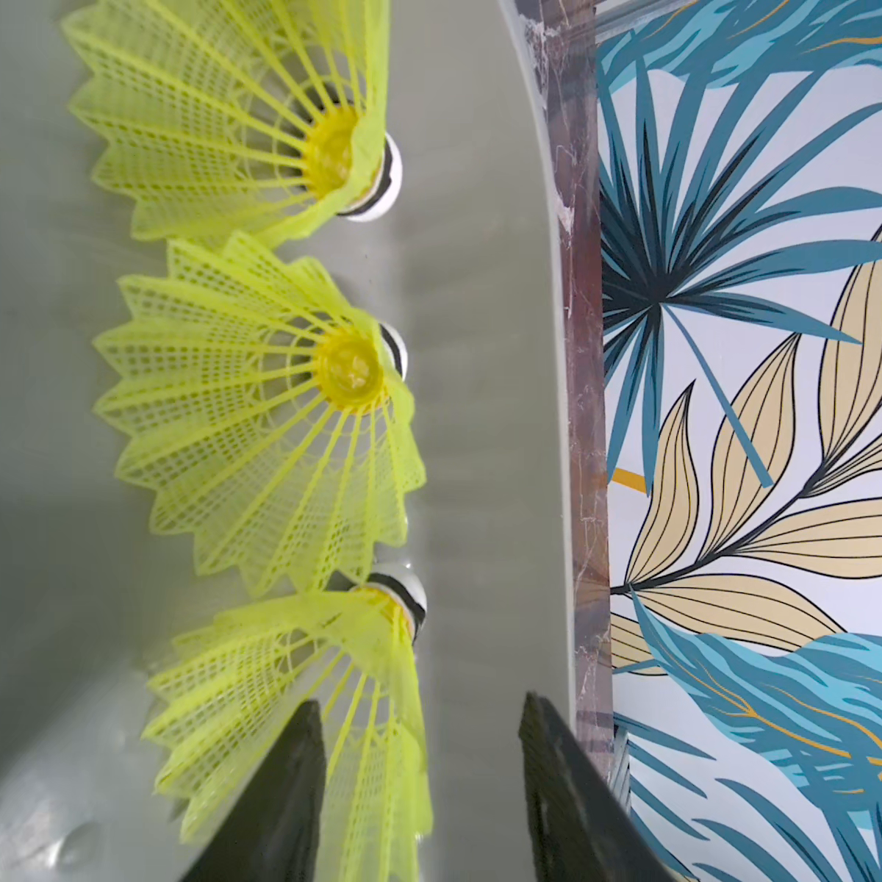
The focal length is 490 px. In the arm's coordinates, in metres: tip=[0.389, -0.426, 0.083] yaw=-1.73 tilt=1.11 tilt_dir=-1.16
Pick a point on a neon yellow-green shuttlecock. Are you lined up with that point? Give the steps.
Neon yellow-green shuttlecock: at (231, 99)
Spot straight below the gripper: (239, 662)
Error right in the picture ≈ -0.011 m
Error up in the picture ≈ 0.124 m
Picture right, in the arm's axes = (cos(yaw), sin(yaw)) = (cos(-1.73), sin(-1.73)) = (-0.159, -0.987)
Picture up, in the arm's axes = (-sin(yaw), cos(yaw)) = (0.987, -0.159)
Move = error right × picture right + error up × picture up = -0.011 × (-0.159, -0.987) + 0.124 × (0.987, -0.159) = (0.124, -0.009) m
Target = tip + move = (0.389, -0.426) + (0.124, -0.009) = (0.513, -0.435) m
Distance to move = √(0.124² + (-0.009)²) = 0.124 m
Lined up (within 0.02 m)? 0.124 ≥ 0.02, so no
